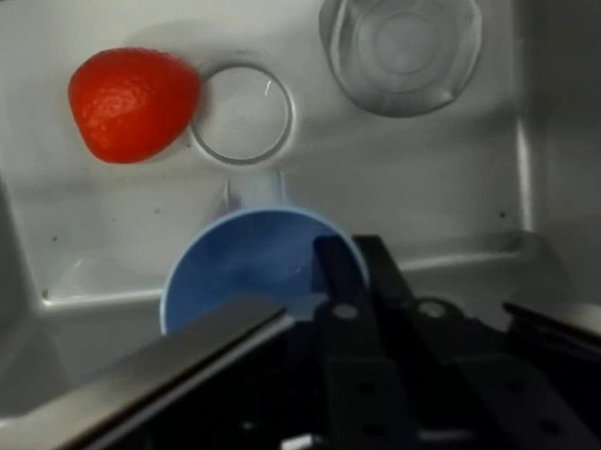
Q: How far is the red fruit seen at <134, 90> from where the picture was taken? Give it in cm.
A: 22.7
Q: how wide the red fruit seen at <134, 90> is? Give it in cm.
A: 4.4
